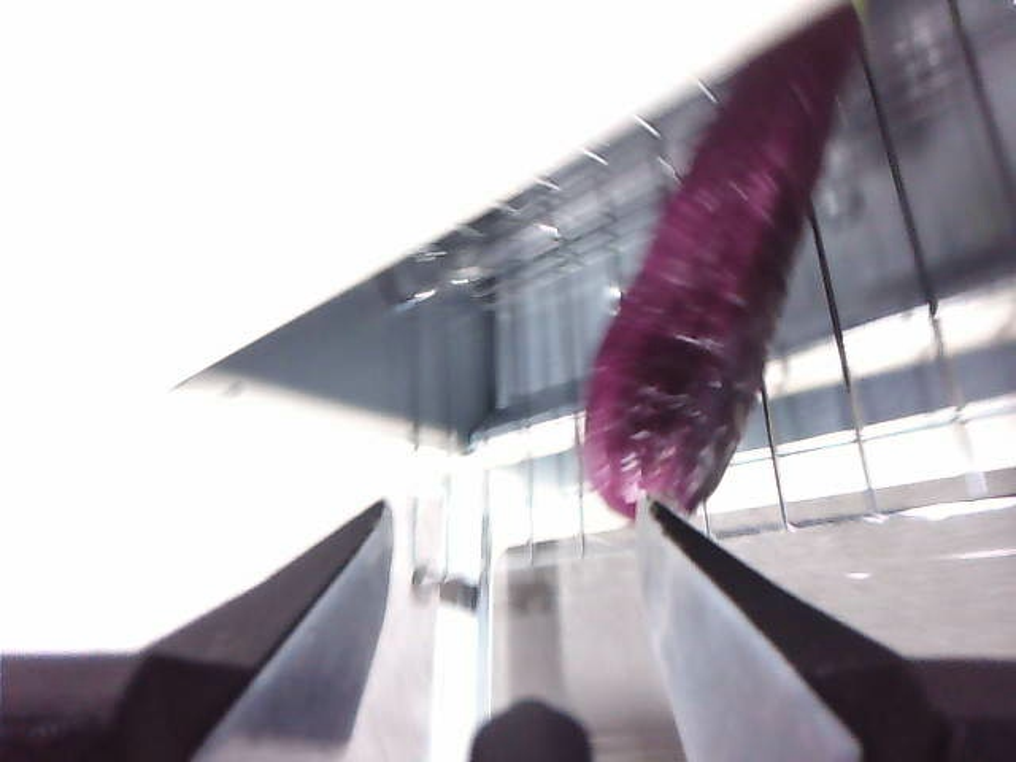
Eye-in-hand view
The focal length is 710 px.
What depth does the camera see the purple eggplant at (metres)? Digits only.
0.177
